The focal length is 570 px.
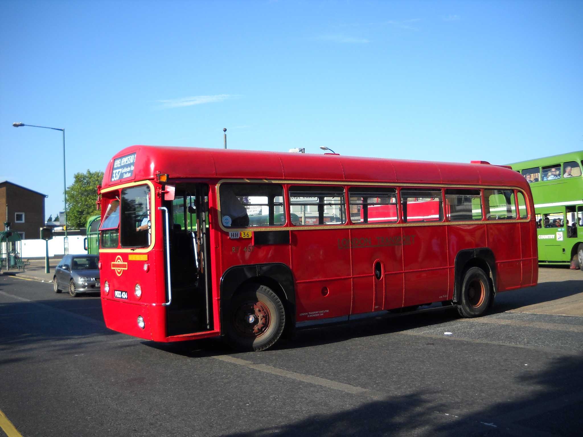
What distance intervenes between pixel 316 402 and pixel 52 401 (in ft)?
9.45

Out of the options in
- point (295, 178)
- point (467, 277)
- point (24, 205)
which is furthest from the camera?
point (24, 205)

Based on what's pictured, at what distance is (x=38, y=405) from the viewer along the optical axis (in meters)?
6.04

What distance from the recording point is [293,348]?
900cm

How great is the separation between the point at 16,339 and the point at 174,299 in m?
4.21

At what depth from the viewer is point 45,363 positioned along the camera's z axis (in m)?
8.29

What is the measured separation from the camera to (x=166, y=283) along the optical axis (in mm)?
7938

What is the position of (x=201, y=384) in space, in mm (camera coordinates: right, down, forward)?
(-1067, 1957, 6719)

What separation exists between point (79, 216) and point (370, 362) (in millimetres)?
73078

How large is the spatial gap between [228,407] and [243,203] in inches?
144

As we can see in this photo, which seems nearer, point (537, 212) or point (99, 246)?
point (99, 246)

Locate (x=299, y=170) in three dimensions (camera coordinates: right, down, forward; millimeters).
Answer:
(128, -789, 9305)

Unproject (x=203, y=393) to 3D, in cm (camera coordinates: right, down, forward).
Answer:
(-96, 193, 626)

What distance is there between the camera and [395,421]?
5.11 meters

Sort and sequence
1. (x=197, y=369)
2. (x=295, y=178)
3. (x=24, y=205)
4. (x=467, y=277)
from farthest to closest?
1. (x=24, y=205)
2. (x=467, y=277)
3. (x=295, y=178)
4. (x=197, y=369)

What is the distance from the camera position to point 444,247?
36.6 feet

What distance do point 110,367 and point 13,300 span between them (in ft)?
41.9

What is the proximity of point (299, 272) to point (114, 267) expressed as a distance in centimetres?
289

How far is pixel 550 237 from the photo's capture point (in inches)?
936

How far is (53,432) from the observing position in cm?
515

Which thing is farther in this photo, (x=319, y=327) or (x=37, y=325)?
(x=37, y=325)

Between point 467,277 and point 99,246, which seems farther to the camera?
point 467,277

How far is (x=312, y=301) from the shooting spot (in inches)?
362
